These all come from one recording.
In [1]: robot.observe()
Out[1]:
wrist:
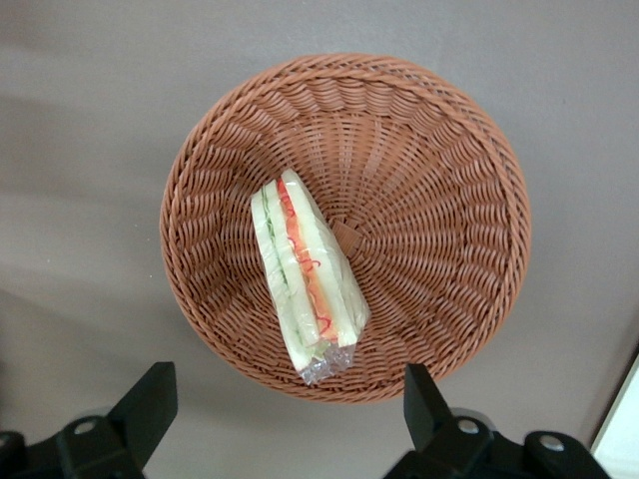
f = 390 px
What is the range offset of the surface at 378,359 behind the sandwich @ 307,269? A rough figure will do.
9 centimeters.
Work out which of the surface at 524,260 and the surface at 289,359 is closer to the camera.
The surface at 524,260, it seems.
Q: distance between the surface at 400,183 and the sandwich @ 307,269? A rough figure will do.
My estimate is 12 centimeters.
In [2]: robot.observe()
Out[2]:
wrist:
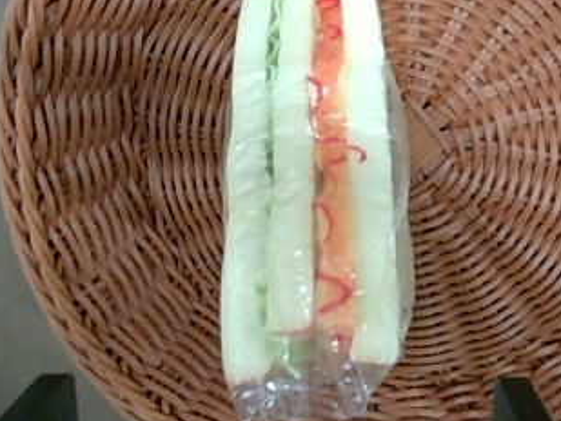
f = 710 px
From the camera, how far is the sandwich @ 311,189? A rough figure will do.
Close to 20 centimeters.
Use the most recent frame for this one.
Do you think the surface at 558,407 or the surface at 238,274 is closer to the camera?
The nearer one is the surface at 238,274.
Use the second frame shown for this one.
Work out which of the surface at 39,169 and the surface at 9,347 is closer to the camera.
That would be the surface at 39,169.
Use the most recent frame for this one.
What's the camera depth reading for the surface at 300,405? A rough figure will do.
It's about 19 centimeters away.
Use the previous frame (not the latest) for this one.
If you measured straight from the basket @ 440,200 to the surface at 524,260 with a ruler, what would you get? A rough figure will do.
approx 8 centimeters
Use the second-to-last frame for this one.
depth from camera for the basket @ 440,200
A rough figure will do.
Estimated at 33 centimeters.
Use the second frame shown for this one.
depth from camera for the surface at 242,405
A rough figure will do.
Around 19 centimeters.
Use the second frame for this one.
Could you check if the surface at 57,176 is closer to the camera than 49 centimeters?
Yes
